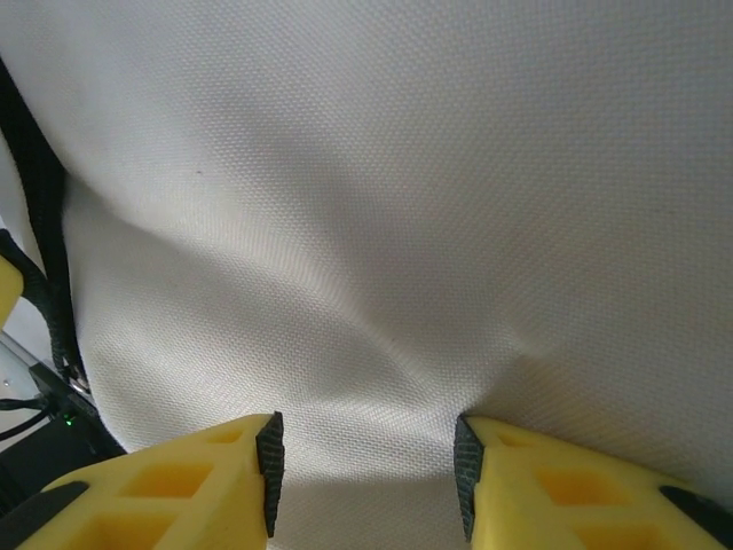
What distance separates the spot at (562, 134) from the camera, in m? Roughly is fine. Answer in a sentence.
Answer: The camera is separated from the spot at (562, 134) by 0.06 meters.
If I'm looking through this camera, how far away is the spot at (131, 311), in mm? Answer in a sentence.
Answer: The estimated depth of the spot at (131, 311) from the camera is 134 millimeters.
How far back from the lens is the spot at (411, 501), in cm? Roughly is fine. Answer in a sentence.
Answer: The depth of the spot at (411, 501) is 10 centimeters.
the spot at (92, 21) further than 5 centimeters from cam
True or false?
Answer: True
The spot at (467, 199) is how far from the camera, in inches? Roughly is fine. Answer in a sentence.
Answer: From the viewpoint of this photo, the spot at (467, 199) is 3 inches away.
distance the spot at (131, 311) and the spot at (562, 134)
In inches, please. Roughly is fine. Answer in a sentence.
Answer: The straight-line distance between the spot at (131, 311) and the spot at (562, 134) is 5 inches.
